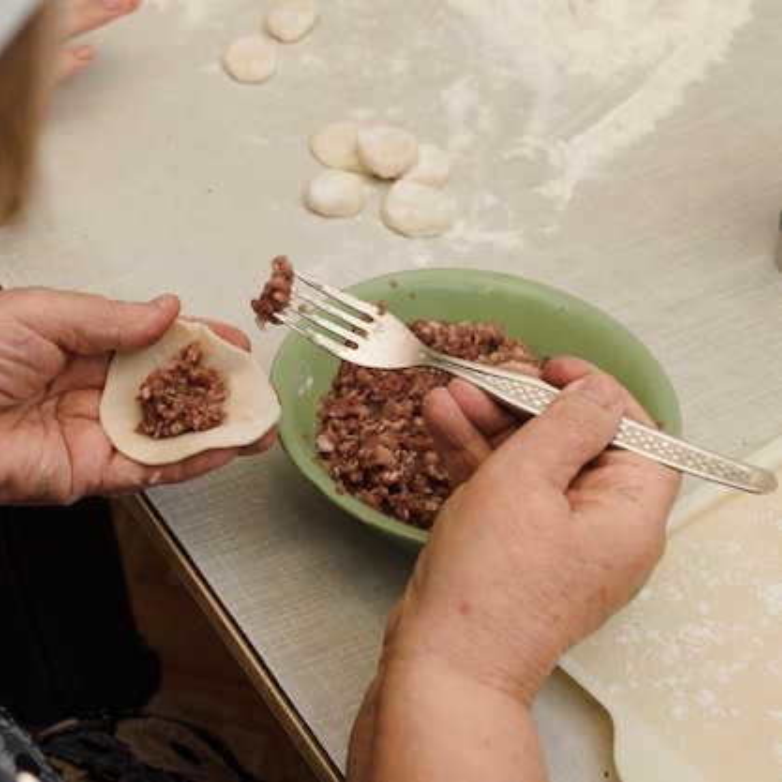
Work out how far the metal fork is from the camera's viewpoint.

approx. 0.718 metres

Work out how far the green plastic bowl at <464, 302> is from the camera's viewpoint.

approx. 0.781 metres

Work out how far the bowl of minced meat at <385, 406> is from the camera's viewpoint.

approx. 0.765 metres

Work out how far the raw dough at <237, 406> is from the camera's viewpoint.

approx. 0.755 metres

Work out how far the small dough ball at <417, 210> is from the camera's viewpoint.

approx. 0.861 metres

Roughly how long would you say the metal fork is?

approx. 0.206 metres

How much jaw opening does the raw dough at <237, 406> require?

approx. 0.070 metres

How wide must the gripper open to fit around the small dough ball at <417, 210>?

approx. 0.032 metres

